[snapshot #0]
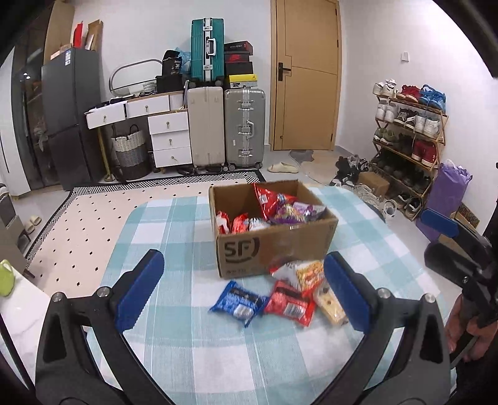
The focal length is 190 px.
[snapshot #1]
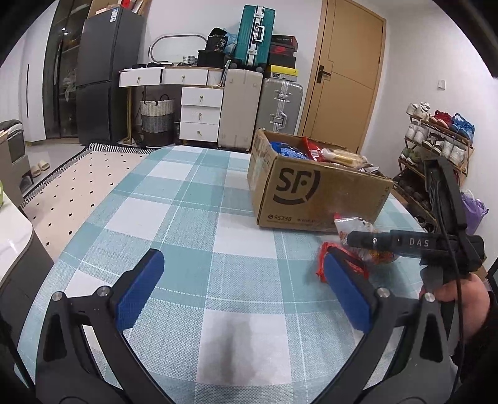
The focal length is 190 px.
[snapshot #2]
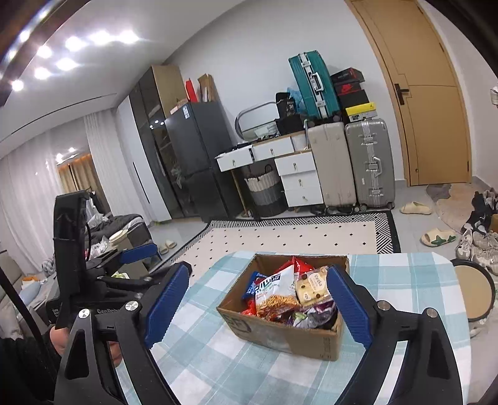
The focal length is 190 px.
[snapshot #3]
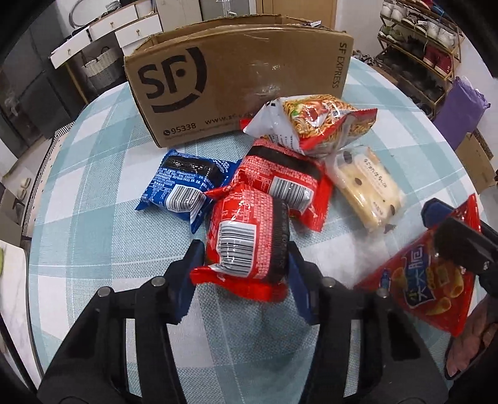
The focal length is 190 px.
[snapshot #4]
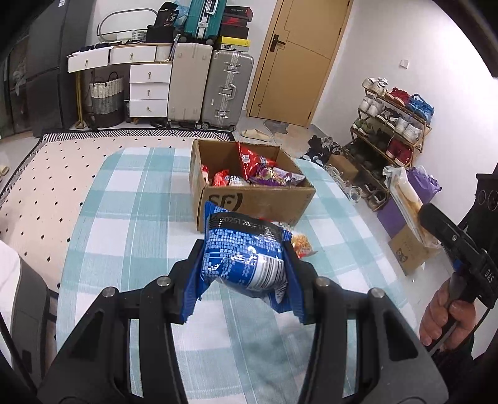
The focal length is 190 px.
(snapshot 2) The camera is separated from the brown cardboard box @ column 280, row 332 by 0.26 meters.
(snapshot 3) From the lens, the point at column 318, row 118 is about 0.13 meters away.
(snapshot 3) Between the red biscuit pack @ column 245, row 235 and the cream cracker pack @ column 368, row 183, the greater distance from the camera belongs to the cream cracker pack.
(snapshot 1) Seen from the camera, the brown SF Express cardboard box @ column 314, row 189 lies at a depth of 0.25 meters.
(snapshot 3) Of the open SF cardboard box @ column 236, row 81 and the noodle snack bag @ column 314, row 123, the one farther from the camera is the open SF cardboard box.
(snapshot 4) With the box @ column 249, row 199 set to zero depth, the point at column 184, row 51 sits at 0.91 meters.
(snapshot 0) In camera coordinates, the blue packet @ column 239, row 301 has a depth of 0.30 meters.
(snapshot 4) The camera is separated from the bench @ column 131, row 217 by 0.36 meters.
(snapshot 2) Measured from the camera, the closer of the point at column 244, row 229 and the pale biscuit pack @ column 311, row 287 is the pale biscuit pack @ column 311, row 287.
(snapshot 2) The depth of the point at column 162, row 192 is 3.24 meters.
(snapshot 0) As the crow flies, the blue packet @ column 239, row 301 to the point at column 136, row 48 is 2.67 meters.
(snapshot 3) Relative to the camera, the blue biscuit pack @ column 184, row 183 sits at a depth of 0.16 meters.
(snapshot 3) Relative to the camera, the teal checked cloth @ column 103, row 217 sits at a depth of 0.18 meters.
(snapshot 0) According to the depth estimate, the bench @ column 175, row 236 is 0.48 meters from the camera.
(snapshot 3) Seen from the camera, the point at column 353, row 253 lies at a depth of 0.15 meters.
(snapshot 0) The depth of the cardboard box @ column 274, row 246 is 0.34 meters.
